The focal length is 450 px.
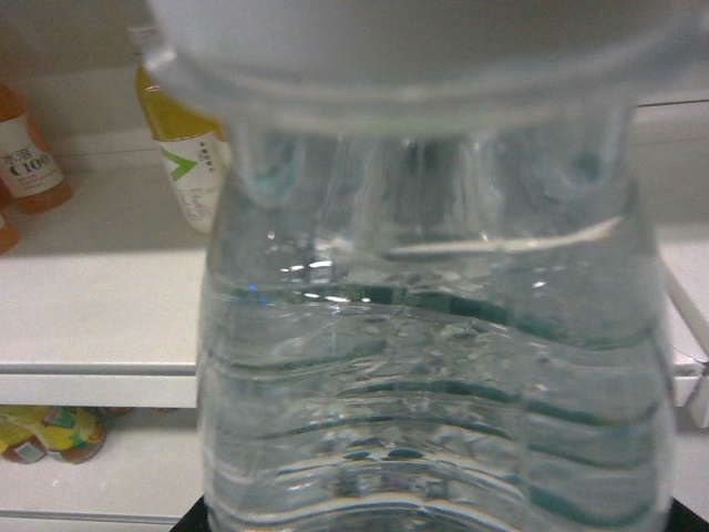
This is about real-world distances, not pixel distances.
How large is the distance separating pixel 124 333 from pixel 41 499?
0.403m

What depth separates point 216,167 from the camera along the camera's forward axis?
40.1 centimetres

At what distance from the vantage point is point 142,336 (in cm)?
34.3

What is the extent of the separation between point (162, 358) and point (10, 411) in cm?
34.0

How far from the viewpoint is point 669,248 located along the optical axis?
34.8 centimetres

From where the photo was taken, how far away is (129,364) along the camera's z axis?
322 mm

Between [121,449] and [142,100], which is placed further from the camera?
[121,449]

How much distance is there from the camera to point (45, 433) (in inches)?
21.74

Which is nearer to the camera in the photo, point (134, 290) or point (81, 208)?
point (134, 290)

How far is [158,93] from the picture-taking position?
0.367 m

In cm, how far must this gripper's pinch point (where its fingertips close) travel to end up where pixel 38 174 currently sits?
58.6

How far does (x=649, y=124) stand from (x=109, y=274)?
60.9cm

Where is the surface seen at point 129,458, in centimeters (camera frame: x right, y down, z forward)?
(-32.0, 24.6, 60.3)

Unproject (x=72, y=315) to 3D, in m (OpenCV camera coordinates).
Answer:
(-0.247, 0.031, 0.374)

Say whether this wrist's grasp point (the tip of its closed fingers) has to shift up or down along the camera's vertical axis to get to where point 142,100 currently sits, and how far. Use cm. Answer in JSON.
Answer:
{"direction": "up", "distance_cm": 17.5}

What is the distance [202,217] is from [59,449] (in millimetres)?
394

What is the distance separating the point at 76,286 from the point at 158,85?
0.647 ft

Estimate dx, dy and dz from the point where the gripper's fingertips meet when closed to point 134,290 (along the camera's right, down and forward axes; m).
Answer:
(-0.211, -0.012, 0.290)

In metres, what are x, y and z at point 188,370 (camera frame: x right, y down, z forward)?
(-0.124, 0.066, 0.315)

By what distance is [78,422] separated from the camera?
57.8 cm

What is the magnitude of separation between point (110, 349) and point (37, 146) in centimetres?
32.7

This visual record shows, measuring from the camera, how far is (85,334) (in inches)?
13.88

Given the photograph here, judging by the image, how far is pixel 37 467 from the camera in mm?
608
